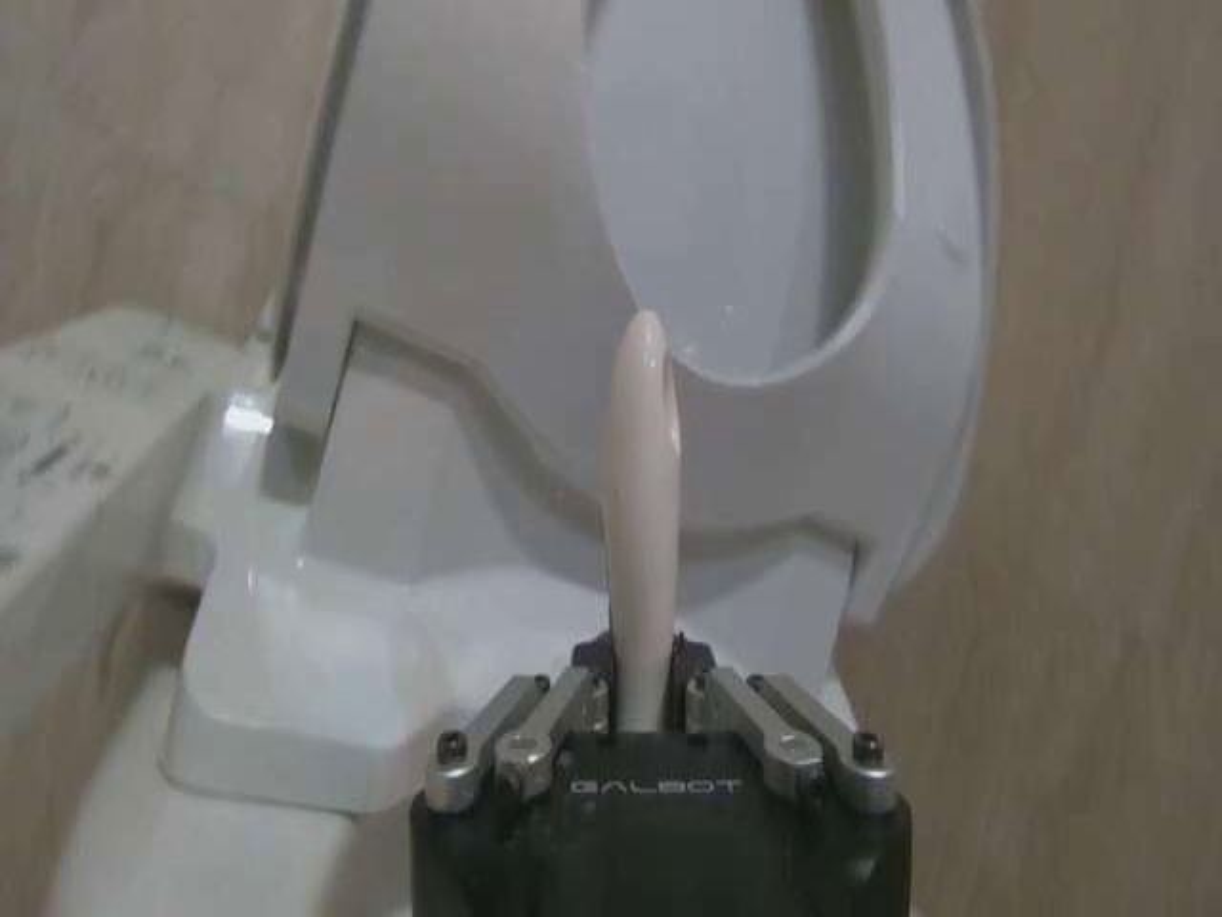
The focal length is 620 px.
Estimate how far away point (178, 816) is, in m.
0.232
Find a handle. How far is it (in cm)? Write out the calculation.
Location: (646, 497)
Endpoints: (604, 522), (678, 522)
Size in pixels = 678 - 604 = 74 px
Physical size ~ 2.0 cm
Distance = focal length * physical size / size in pixels = 620 * 2.0 / 74 = 16.8 cm
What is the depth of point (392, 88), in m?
0.246
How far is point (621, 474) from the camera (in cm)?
16.1
